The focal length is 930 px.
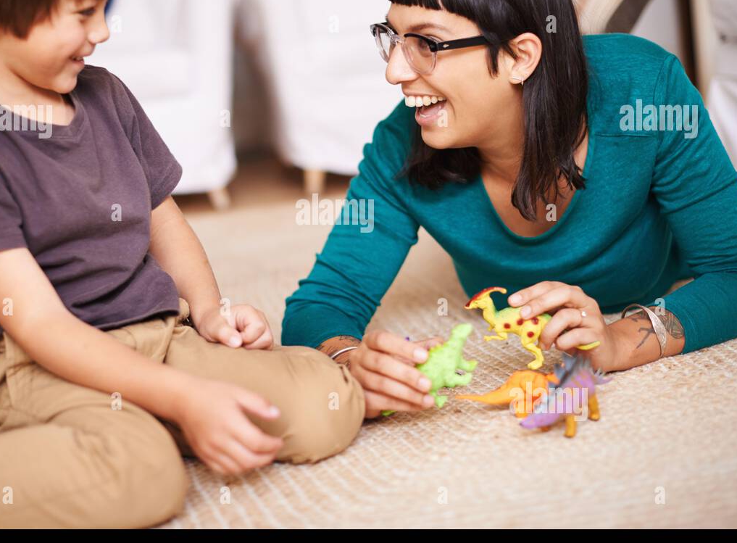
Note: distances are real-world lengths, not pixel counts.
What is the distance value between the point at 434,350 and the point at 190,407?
0.28 meters

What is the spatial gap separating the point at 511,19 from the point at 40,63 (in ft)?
1.76

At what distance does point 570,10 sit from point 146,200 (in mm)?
560

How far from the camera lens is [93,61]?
2397 millimetres

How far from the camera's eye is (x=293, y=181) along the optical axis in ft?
9.84

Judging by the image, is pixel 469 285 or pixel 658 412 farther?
pixel 469 285

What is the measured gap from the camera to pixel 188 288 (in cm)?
111

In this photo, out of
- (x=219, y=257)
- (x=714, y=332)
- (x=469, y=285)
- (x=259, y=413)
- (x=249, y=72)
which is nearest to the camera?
(x=259, y=413)

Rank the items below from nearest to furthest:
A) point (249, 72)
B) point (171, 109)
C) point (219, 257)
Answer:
1. point (219, 257)
2. point (171, 109)
3. point (249, 72)

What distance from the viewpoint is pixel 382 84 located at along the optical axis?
2.50 meters

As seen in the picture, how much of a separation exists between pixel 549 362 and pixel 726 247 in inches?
10.4

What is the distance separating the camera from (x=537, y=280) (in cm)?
130

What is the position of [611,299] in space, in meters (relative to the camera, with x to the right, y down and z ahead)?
(0.35, 0.04, 1.37)

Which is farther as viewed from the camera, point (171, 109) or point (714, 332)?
point (171, 109)

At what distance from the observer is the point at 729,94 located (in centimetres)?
221

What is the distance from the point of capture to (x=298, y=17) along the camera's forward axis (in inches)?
99.7

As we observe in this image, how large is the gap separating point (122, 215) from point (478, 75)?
456mm

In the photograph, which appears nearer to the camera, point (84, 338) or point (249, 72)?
point (84, 338)

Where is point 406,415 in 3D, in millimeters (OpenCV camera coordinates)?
(44, 168, 1088)

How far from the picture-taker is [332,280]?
1250mm

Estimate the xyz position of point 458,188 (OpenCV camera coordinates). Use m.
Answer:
(0.12, -0.11, 1.28)

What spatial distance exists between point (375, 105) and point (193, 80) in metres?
0.49
